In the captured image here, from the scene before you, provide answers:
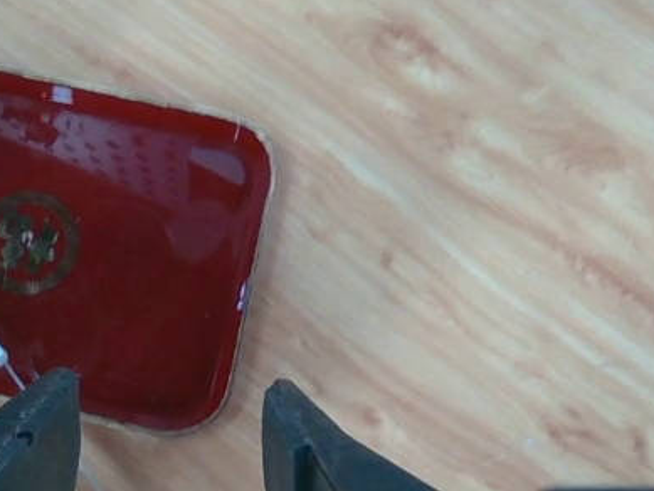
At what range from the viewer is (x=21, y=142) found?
0.371 m

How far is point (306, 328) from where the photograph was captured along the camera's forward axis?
381mm

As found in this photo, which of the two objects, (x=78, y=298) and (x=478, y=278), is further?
(x=478, y=278)

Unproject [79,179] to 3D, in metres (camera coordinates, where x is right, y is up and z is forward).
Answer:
(-0.132, 0.036, 0.373)

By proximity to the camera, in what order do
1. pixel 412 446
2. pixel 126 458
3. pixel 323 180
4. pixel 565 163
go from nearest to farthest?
pixel 126 458, pixel 412 446, pixel 323 180, pixel 565 163

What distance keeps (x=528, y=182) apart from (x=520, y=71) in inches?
2.57

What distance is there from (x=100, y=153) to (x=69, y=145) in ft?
0.056

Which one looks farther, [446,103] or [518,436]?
[446,103]

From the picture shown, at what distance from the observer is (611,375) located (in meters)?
0.407

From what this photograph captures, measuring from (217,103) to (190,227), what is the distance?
0.239ft

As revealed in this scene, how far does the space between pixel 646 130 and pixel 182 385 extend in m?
0.296

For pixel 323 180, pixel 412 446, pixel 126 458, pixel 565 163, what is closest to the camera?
pixel 126 458

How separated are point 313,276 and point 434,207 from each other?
0.253 ft

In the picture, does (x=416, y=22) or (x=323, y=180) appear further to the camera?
(x=416, y=22)

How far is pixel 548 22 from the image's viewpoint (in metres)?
0.450

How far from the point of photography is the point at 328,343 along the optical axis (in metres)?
0.381

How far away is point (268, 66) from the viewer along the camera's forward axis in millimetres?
411

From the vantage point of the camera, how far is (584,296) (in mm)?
415

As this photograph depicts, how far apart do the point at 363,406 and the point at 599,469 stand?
0.126 metres

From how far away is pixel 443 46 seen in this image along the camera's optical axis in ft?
1.424

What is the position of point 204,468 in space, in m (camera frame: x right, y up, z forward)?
(-0.062, -0.113, 0.353)

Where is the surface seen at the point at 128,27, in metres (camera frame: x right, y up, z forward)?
(-0.112, 0.122, 0.401)

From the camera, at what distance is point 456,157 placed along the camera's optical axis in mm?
420
